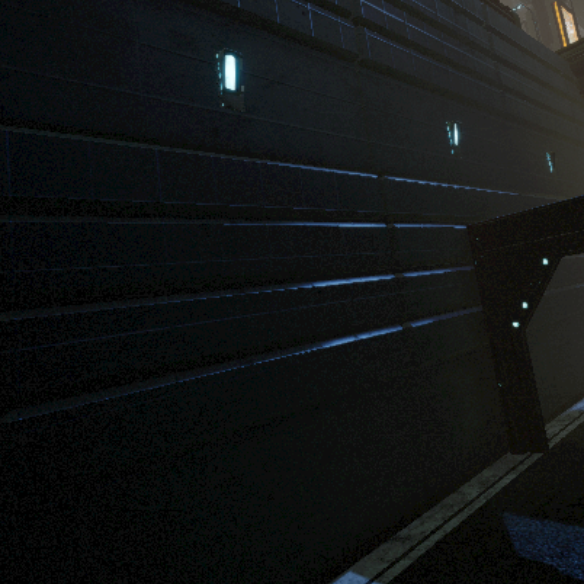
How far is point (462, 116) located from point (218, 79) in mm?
7062

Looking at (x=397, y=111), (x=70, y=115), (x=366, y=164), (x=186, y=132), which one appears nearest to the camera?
(x=70, y=115)

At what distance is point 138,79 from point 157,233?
210cm

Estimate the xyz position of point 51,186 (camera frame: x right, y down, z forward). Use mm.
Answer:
(-2478, -1138, 5153)

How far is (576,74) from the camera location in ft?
54.2

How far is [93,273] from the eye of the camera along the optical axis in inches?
210

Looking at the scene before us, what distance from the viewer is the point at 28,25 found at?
5346 millimetres

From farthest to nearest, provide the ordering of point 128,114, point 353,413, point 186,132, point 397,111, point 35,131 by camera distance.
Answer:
point 397,111 > point 353,413 > point 186,132 > point 128,114 > point 35,131

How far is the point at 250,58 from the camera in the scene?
7.16 m

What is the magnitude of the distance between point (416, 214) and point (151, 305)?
5481 mm

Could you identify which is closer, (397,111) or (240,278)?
(240,278)

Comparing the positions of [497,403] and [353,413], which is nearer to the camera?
[353,413]

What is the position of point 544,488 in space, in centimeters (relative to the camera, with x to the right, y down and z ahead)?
(436, 335, 795)

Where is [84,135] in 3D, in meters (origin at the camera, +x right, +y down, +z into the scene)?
(-2.46, -1.92, 5.81)

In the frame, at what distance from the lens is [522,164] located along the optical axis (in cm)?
1281

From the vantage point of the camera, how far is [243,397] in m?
6.23

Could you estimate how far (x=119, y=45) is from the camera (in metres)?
5.94

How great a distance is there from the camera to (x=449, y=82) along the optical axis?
10460 mm

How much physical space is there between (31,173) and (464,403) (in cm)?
832

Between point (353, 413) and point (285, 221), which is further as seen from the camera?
point (353, 413)

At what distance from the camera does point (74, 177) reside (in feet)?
17.4

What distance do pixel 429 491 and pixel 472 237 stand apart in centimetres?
519

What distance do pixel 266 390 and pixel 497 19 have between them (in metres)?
13.4
